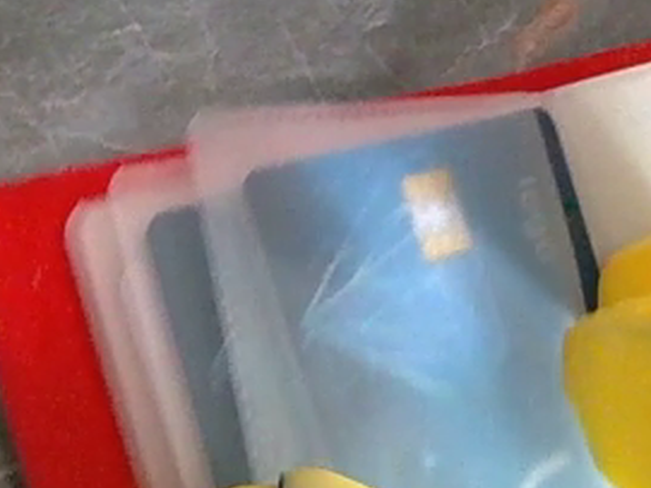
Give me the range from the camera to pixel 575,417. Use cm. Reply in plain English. Close to 12.5cm.
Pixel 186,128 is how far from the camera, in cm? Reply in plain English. 11.7cm from the camera.
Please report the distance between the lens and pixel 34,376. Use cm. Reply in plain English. Close to 9.9cm.
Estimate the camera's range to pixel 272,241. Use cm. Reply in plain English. 11.1cm or so.
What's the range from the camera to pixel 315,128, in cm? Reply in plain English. It's roughly 12.0cm from the lens.
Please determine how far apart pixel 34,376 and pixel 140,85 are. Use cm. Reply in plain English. Close to 3.8cm.
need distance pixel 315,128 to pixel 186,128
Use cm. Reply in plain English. The distance is about 1.6cm.
